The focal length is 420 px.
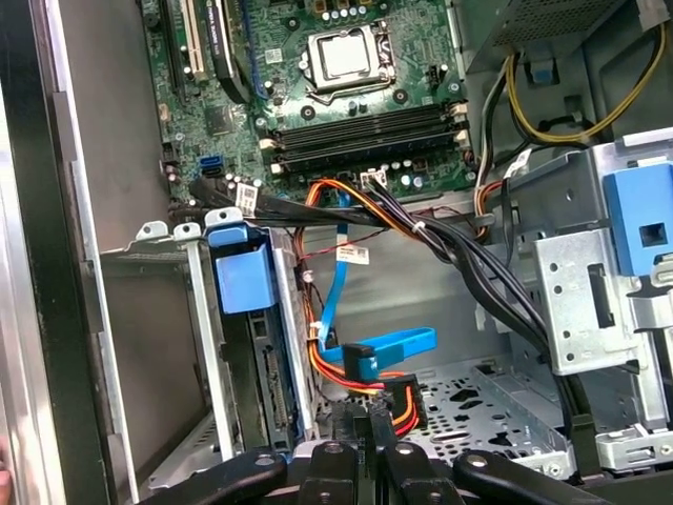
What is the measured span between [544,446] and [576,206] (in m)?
0.118

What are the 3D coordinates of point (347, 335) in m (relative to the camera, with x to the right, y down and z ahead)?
(0.010, 0.064, 0.346)

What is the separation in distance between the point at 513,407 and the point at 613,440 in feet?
0.231

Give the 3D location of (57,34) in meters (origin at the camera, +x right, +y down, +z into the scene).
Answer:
(-0.123, -0.100, 0.183)

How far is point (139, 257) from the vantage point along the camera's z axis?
0.247m

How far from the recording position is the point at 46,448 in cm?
35.1

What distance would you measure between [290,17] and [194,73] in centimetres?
9.0

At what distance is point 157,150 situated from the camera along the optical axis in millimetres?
325

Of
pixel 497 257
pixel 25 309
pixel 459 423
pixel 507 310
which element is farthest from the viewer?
pixel 25 309

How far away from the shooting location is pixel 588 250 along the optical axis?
0.182m

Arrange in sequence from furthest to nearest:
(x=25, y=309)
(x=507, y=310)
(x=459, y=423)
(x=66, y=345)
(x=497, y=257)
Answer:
1. (x=25, y=309)
2. (x=497, y=257)
3. (x=459, y=423)
4. (x=507, y=310)
5. (x=66, y=345)

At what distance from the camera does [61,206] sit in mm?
175

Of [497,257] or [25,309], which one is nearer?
[497,257]

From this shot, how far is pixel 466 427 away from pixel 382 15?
31.0cm

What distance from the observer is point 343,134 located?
323mm

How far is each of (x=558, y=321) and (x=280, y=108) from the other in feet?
0.833

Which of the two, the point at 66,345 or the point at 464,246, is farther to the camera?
the point at 464,246

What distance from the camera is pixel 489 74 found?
33.9 centimetres

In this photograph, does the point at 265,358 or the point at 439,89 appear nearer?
the point at 265,358

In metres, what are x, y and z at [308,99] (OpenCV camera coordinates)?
(-0.021, -0.127, 0.332)

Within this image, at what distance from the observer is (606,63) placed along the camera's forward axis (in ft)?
1.043

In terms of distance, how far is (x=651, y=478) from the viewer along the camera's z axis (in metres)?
0.172

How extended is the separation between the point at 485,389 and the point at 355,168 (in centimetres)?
18.9
